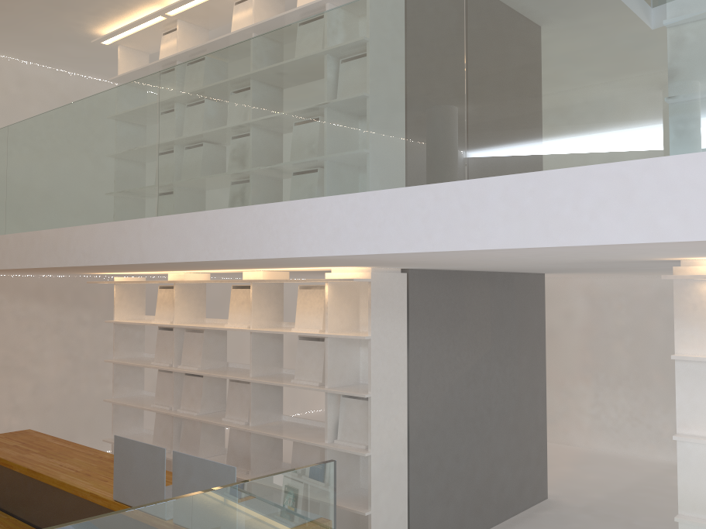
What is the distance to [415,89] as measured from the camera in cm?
243

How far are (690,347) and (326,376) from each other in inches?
81.8

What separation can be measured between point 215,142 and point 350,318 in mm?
1597

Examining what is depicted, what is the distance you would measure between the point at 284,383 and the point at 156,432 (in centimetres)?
164

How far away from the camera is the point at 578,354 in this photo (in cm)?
741

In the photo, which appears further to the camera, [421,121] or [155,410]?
[155,410]

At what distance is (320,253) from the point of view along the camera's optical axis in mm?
2565

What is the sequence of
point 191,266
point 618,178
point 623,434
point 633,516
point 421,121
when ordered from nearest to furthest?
point 618,178 < point 421,121 < point 191,266 < point 633,516 < point 623,434

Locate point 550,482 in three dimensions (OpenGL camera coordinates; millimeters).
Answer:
(1737, -1913, -6058)

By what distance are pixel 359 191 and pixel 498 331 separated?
109 inches

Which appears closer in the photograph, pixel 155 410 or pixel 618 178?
pixel 618 178

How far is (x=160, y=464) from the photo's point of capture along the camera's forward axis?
3.29m

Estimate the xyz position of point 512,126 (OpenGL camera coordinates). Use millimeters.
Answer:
(507, 438, -2174)

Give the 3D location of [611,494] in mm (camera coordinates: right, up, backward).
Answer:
(2132, -1901, -5695)

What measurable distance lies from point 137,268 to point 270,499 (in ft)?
7.13

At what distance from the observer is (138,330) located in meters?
6.01

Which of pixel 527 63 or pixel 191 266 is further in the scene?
pixel 191 266

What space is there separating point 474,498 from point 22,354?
14.5ft

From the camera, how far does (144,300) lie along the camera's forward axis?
606cm

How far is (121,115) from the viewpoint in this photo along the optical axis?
3.73 meters

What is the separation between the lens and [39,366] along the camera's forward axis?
666cm

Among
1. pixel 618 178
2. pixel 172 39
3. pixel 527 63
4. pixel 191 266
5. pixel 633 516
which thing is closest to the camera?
pixel 618 178

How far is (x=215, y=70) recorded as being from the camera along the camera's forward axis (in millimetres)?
3192
